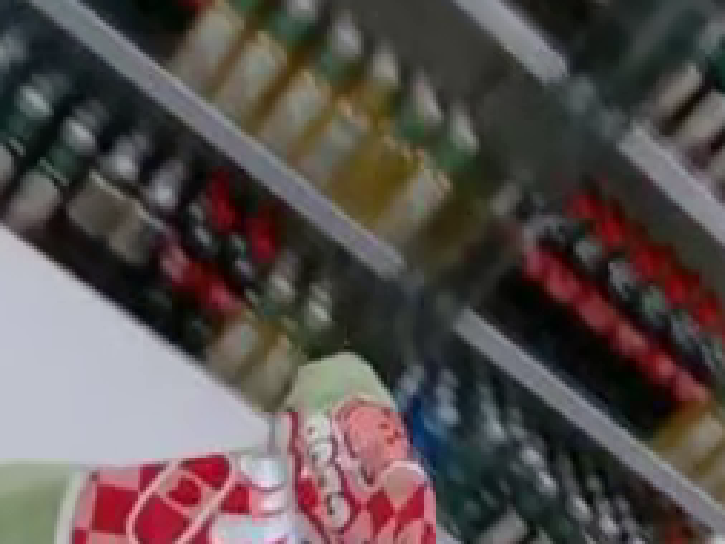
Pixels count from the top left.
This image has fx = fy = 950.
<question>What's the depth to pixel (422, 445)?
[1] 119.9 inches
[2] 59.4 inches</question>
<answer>[2] 59.4 inches</answer>
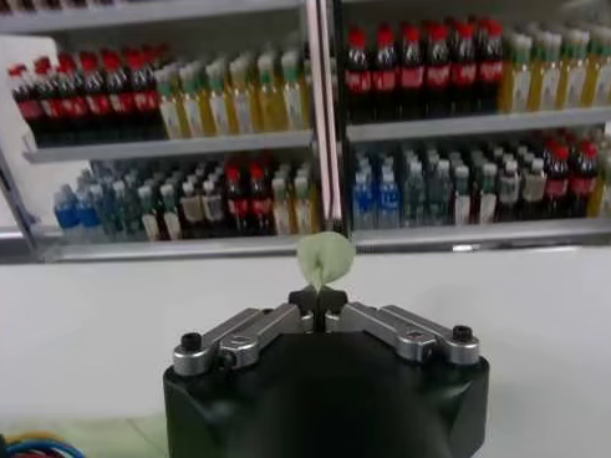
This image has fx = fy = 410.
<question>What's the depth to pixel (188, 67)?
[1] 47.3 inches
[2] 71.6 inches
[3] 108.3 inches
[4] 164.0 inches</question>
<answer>[1] 47.3 inches</answer>
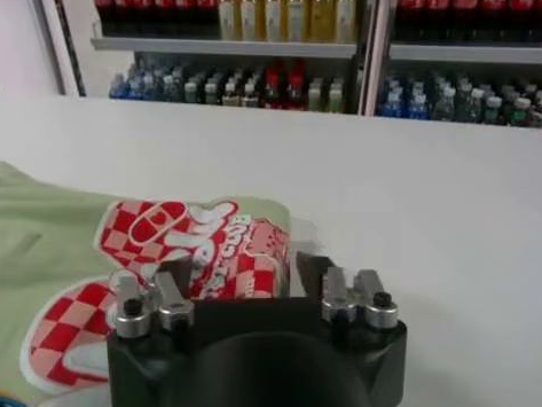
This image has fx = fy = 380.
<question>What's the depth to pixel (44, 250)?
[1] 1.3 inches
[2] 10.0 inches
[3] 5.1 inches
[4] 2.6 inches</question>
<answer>[2] 10.0 inches</answer>
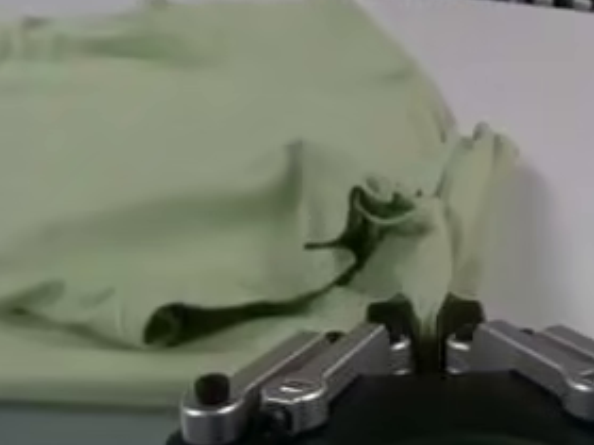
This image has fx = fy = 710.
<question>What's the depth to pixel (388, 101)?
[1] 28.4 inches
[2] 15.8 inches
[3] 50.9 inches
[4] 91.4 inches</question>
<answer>[2] 15.8 inches</answer>
